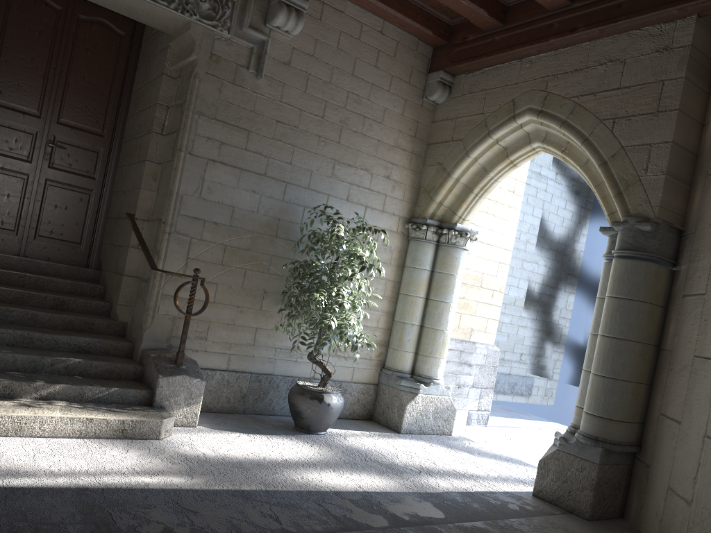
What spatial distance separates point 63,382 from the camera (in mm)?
3458

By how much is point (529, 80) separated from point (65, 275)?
3757mm

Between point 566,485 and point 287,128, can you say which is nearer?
point 566,485

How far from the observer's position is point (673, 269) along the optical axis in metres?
3.68

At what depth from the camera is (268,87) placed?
4.32 meters

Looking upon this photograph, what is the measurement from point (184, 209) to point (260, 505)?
2.13 m

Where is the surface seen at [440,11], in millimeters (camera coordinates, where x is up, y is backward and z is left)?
(2236, -4846, -670)

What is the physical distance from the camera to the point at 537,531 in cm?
314

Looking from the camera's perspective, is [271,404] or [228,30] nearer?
[228,30]

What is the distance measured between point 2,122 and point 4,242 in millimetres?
867

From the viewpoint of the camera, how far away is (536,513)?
3456 millimetres

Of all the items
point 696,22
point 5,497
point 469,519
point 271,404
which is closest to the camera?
point 5,497

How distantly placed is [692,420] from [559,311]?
3.15 m

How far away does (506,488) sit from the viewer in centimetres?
385

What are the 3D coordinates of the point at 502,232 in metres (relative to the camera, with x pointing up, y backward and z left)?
(0.59, -5.86, -1.40)

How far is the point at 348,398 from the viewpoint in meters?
5.00

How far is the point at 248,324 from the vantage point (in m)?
4.44

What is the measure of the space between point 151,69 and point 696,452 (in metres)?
4.26

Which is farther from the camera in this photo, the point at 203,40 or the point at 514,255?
the point at 514,255

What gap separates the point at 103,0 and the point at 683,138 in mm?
3638

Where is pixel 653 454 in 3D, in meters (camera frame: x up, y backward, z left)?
(-0.88, -3.41, -1.66)

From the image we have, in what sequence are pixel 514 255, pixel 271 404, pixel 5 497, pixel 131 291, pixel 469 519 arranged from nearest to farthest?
pixel 5 497 → pixel 469 519 → pixel 131 291 → pixel 271 404 → pixel 514 255

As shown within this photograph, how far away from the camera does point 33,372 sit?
140 inches
